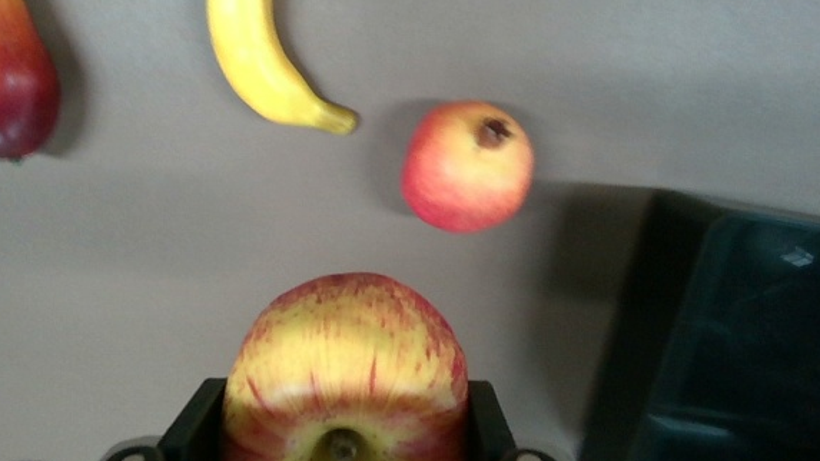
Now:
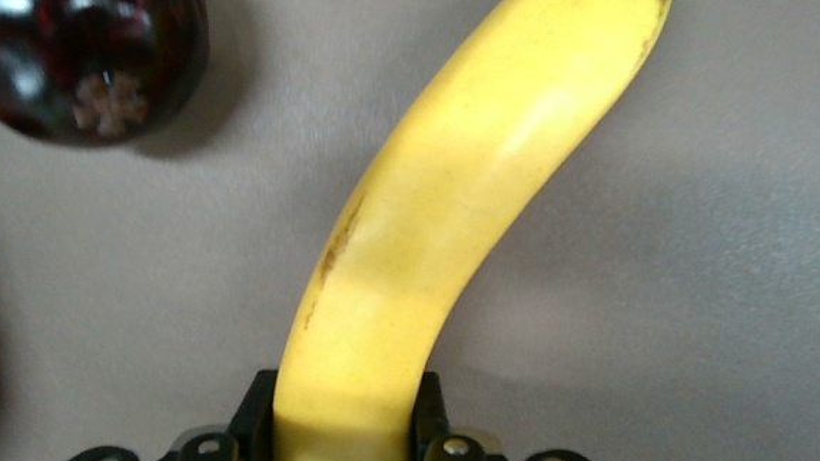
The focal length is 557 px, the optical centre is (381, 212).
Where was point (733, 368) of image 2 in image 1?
out of view
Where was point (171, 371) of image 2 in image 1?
[162, 38]
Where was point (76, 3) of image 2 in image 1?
out of view
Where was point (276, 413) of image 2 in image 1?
on the gripper
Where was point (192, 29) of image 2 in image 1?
out of view
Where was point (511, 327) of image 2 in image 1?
out of view
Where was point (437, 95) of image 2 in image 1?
out of view
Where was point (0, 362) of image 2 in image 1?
[76, 53]
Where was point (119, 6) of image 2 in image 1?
out of view
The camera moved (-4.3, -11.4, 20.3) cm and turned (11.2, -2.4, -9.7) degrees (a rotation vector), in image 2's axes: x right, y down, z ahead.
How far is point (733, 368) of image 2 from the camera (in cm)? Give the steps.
In image 1: out of view, so can't triangulate
Estimated depth ≈ 15.8 cm
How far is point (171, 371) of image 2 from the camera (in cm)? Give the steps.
In image 1: (162, 38)
Lens distortion: small
Corrected for the turn = (162, 38) rotated by (-11.2, 2.4, 9.7) degrees = (219, 123)
Disparity in y = 123 - 371 = -248 px
Pixels from centre = 123 - 212 = -89 px
Depth = (focal length × move down - pixels from centre × move ahead) / disparity = (557 × (-11.4) - (-89) × 20.3) / (-248) = (-6349.8 - (-1806.7)) / (-248) = -4543.1 / (-248) = 18.3 cm
